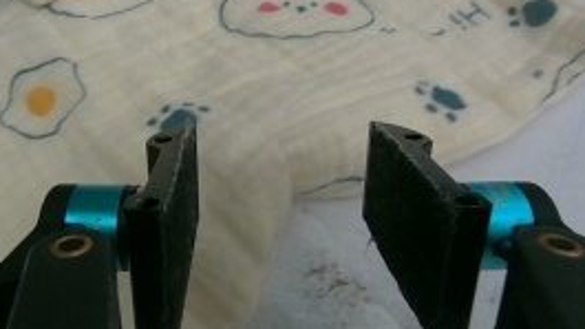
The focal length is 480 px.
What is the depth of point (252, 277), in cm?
12.8
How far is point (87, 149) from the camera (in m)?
0.138
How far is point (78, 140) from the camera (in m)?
0.141
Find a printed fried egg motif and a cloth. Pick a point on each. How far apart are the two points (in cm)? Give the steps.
Printed fried egg motif: pixel (47, 87), depth: about 15.6 cm
Cloth: pixel (323, 16), depth: about 17.5 cm
Gap across the image: about 9.7 cm
Depth gap = 17.5 - 15.6 = 1.9 cm
Straight-line distance = sqrt(gap across the image^2 + depth gap^2) = sqrt(9.7^2 + 1.9^2) = 9.9 cm
